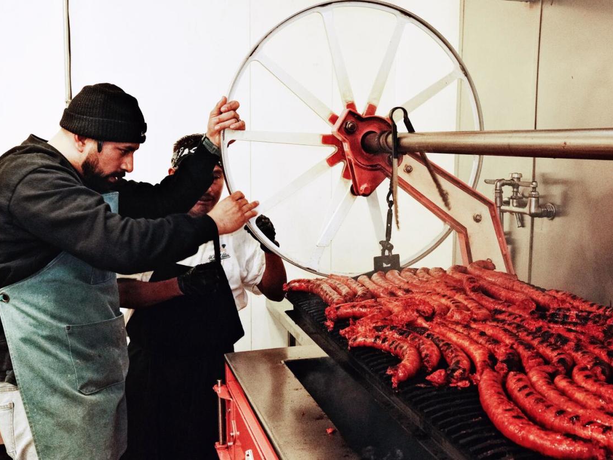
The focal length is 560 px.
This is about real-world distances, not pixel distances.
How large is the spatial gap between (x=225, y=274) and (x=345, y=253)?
5.19ft

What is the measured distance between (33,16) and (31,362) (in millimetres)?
2541

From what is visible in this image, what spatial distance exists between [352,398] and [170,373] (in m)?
1.01

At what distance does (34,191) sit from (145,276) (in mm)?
1060

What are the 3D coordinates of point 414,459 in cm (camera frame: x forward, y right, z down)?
(168, 32, 69)

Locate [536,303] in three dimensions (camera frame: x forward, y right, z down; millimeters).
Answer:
(1919, 790, 251)

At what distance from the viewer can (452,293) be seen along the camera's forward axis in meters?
2.03

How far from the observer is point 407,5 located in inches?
160

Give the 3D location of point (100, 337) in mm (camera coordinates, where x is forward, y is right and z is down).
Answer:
(2128, -777, 405)

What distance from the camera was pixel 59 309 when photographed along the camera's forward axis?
2.01 m

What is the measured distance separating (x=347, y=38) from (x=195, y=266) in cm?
222

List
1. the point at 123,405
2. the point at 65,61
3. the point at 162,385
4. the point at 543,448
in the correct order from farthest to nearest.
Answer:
the point at 65,61
the point at 162,385
the point at 123,405
the point at 543,448

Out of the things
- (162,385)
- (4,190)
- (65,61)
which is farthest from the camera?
(65,61)

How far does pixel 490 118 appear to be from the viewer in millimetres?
3591

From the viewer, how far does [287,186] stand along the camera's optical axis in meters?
2.03

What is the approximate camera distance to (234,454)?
2.31 metres

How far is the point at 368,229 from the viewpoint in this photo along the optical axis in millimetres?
4220

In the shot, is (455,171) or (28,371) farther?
(455,171)

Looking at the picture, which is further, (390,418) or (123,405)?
(123,405)

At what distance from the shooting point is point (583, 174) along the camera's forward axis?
291 cm

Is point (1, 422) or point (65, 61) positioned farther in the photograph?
point (65, 61)

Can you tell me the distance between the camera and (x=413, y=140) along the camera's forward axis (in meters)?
1.73

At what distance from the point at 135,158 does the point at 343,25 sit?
1.74m
